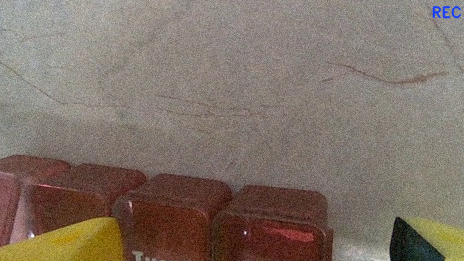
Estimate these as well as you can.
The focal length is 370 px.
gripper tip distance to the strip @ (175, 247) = 2.1 cm
